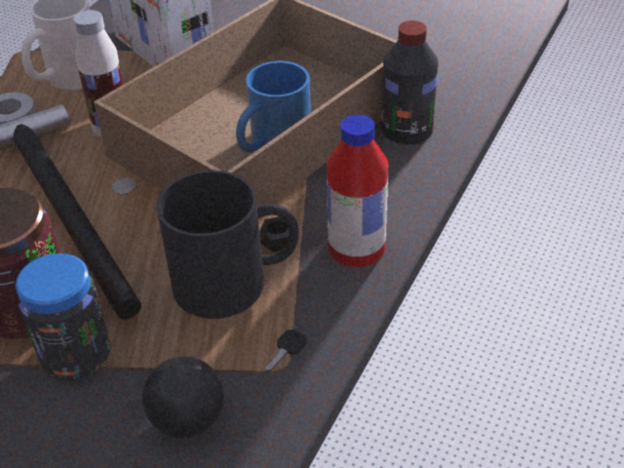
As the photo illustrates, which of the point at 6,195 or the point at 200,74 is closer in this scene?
the point at 6,195

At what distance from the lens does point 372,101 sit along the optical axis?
1047 millimetres

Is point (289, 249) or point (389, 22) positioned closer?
point (289, 249)

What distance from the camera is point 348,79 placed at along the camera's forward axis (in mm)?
1140

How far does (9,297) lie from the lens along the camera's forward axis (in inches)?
31.79

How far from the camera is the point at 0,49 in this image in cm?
292.6

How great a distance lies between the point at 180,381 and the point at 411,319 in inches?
53.69

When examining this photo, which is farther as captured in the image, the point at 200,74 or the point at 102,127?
the point at 200,74

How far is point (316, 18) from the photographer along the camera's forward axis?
1.131 meters

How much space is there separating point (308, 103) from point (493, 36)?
1.114ft

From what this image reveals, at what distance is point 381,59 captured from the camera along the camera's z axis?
43.09 inches

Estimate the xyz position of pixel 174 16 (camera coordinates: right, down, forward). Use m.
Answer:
(-0.162, -0.256, 1.086)

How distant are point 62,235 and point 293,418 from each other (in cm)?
33.3

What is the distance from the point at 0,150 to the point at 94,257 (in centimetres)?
25.2

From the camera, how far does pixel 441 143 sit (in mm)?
1051

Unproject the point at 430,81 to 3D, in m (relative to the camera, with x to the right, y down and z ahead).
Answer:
(0.128, -0.165, 1.002)

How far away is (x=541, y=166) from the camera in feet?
7.970
